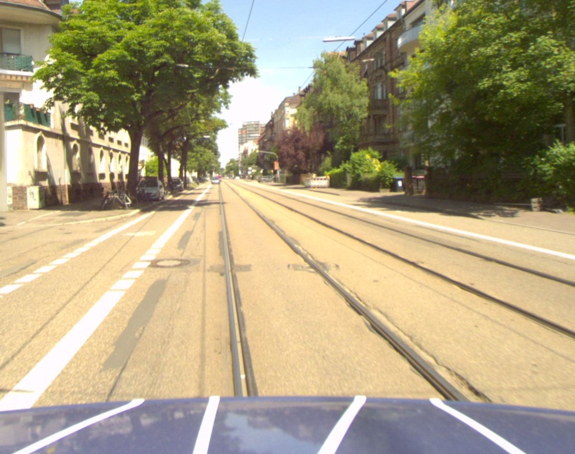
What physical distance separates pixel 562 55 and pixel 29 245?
1622cm

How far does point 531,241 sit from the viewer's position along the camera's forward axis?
10.1m

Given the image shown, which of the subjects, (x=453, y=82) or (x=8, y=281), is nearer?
(x=8, y=281)

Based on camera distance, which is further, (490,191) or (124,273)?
(490,191)

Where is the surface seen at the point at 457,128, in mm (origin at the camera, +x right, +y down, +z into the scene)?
(6967, -4258, 19335)

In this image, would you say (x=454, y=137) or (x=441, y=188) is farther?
(x=441, y=188)

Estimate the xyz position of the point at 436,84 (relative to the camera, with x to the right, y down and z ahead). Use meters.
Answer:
(6.13, -6.12, 19.02)

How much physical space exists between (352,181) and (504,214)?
915 inches

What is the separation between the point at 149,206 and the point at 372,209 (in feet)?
39.3

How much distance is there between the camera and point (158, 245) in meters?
10.4

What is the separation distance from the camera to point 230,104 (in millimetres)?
35080

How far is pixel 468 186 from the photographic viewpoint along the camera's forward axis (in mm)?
21164

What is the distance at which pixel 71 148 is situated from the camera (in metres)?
23.8

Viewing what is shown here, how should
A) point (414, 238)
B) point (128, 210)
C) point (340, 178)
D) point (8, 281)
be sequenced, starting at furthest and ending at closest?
point (340, 178), point (128, 210), point (414, 238), point (8, 281)

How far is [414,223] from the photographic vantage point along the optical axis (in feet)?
43.7

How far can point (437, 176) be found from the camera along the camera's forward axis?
23984 mm

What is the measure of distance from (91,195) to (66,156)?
5410 mm

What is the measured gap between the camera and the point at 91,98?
1601cm

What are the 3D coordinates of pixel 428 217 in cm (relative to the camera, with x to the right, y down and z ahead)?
(437, -40, 1492)

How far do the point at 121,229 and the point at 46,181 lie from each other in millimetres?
9474

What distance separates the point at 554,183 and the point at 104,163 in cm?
2763

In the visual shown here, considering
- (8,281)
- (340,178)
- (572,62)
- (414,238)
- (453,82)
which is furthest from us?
(340,178)

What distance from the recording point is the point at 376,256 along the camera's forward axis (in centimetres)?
833
